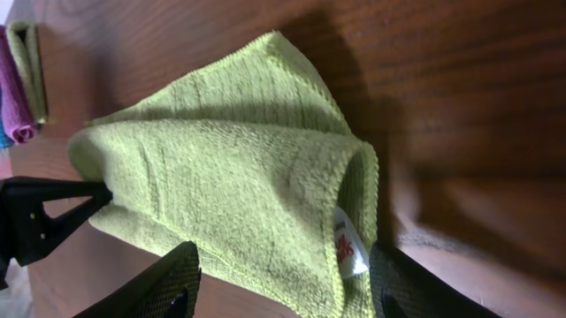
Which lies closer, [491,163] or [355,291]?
[491,163]

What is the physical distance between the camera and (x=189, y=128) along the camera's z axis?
0.532ft

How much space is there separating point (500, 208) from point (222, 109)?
0.437ft

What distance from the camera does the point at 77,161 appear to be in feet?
0.905

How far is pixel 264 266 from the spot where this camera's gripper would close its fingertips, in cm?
4.6

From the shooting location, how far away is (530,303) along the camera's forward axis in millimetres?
85

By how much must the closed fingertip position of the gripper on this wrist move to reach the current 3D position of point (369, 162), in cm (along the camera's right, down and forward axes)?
(3.2, -3.3, 1.0)

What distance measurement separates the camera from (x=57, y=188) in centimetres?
25.0

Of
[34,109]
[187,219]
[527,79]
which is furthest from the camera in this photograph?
[34,109]

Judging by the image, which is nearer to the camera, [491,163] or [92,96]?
[491,163]

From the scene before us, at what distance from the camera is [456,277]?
97mm

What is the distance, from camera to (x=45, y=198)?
24.3cm

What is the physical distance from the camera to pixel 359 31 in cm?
10.8

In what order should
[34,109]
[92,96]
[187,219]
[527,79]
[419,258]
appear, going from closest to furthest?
[527,79]
[419,258]
[187,219]
[92,96]
[34,109]

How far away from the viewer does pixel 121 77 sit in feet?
0.817

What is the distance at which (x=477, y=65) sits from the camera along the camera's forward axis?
0.086 metres

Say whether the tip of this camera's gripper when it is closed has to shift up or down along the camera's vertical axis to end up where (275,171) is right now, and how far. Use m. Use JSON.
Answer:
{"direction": "up", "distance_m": 0.029}

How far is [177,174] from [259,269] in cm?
8.0

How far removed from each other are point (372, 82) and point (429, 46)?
0.071ft

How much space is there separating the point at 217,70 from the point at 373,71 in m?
0.088

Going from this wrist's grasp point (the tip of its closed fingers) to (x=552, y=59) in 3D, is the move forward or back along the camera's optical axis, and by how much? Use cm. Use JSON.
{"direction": "back", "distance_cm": 1.9}

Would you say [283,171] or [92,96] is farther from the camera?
[92,96]

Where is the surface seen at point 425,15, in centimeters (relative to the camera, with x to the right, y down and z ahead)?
(4.8, -4.7, 9.4)

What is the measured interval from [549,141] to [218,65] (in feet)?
0.466

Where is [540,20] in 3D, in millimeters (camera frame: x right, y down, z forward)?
(70, -37, 76)

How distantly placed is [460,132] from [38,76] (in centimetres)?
55.3

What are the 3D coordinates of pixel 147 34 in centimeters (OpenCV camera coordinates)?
(-9.9, -9.2, 21.2)
